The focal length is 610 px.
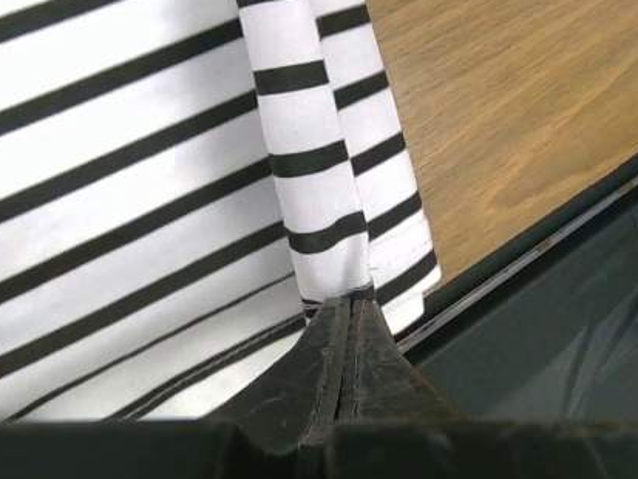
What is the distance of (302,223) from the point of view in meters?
0.146

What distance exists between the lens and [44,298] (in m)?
0.160

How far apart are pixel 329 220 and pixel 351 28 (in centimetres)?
5.8

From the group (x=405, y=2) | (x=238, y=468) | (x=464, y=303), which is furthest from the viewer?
(x=464, y=303)

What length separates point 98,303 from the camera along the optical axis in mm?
165

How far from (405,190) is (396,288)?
30 millimetres

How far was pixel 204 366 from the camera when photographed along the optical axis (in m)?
0.179

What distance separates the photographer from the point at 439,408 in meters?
0.081

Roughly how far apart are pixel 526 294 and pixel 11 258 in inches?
6.91

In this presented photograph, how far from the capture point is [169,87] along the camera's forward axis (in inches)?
6.24

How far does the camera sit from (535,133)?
0.216 m

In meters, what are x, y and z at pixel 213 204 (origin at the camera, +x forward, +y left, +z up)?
(0.169, 0.028, 0.009)

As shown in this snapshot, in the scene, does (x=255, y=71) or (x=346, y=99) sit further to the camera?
(x=346, y=99)

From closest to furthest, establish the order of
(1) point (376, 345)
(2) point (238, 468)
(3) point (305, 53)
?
1. (2) point (238, 468)
2. (1) point (376, 345)
3. (3) point (305, 53)

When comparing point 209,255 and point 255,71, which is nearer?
point 255,71

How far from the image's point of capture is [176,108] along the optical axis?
0.160m

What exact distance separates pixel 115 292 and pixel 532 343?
0.162m

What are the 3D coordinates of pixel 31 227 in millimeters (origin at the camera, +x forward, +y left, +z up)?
(155, 70, 3)

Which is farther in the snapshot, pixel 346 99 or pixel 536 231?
pixel 536 231

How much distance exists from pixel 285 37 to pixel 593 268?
0.173 meters

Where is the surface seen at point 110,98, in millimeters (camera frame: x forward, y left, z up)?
(155, 51, 35)

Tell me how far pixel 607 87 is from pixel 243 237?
0.504 ft

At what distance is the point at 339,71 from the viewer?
0.547 ft
